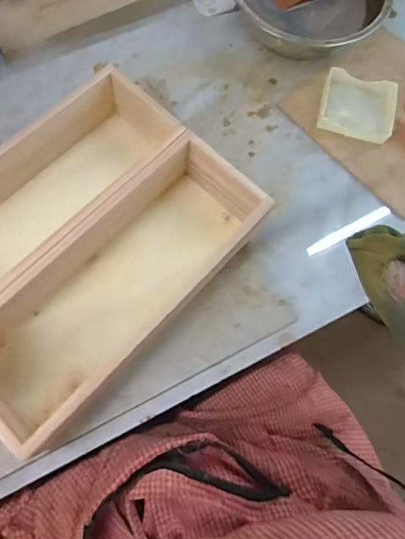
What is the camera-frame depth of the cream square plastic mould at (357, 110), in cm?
48.0
